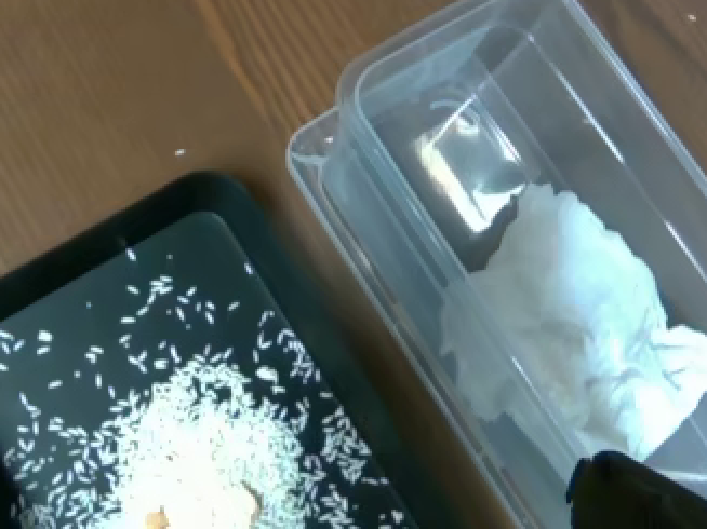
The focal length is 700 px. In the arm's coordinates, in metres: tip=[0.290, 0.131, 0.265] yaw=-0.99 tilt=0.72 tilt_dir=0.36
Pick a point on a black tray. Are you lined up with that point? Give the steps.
Black tray: pixel (236, 262)
Spot straight below the gripper: (161, 434)
Error right in the image ≈ 0.037 m
Error up in the image ≈ 0.093 m
Image right, in the arm's axes = (cos(yaw), sin(yaw)) = (cos(-0.99), sin(-0.99)) = (0.549, -0.836)
Image up, in the arm's axes = (-sin(yaw), cos(yaw)) = (0.836, 0.549)
Move = error right × image right + error up × image up = 0.037 × (0.549, -0.836) + 0.093 × (0.836, 0.549) = (0.098, 0.020) m
Target = tip + move = (0.290, 0.131) + (0.098, 0.020) = (0.388, 0.151) m
Length of the move = √(0.098² + 0.020²) = 0.100 m
Lined up (within 0.02 m)? 0.100 ≥ 0.02, so no
